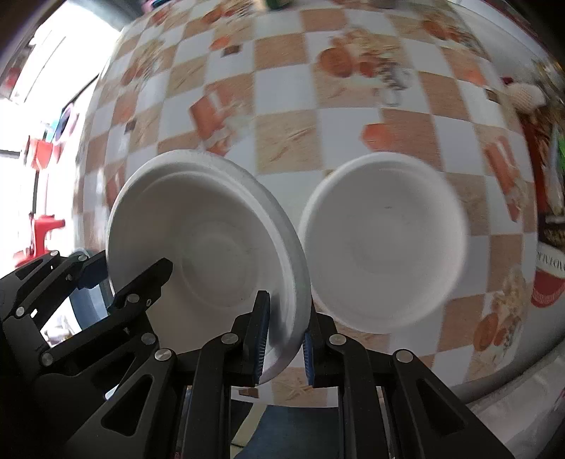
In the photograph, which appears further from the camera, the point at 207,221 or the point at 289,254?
the point at 207,221

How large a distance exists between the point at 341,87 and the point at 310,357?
0.764 ft

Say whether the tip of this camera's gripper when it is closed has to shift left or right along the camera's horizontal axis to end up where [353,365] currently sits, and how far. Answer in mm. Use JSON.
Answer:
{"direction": "right", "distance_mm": 22}

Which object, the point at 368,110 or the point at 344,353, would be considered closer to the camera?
the point at 344,353

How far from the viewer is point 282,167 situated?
0.196 metres

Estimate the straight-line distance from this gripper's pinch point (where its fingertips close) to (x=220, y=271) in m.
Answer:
0.047

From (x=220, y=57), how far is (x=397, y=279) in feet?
1.072

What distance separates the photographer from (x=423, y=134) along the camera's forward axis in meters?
0.169

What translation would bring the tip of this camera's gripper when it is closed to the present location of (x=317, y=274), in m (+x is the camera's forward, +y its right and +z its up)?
(0.023, 0.023, 0.012)

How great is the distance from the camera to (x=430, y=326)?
7.06 inches

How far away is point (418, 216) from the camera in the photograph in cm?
16.1

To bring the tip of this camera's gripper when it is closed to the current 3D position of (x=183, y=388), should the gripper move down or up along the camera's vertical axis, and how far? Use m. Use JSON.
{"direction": "down", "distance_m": 0.018}

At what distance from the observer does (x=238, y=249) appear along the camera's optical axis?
13.6 cm

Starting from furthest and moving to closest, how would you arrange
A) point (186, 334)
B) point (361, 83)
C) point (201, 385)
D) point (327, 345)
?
point (361, 83), point (186, 334), point (327, 345), point (201, 385)

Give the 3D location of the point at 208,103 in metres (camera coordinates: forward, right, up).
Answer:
(0.204, -0.086, 0.158)

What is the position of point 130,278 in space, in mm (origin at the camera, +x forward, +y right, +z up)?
(124, -108, -27)

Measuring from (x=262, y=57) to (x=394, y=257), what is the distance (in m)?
0.264

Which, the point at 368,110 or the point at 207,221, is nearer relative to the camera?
the point at 207,221

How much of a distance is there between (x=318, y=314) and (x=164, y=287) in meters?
0.113

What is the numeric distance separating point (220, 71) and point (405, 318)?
32.2cm

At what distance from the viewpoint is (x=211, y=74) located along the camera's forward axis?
0.661 feet

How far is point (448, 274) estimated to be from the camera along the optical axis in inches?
5.20

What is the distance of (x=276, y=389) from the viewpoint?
0.211 m

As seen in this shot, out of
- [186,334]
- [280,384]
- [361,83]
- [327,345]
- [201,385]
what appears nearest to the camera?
[201,385]

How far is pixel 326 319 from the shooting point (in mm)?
92

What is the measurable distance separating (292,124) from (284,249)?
158mm

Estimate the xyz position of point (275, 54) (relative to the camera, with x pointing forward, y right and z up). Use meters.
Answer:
(0.187, -0.009, 0.218)
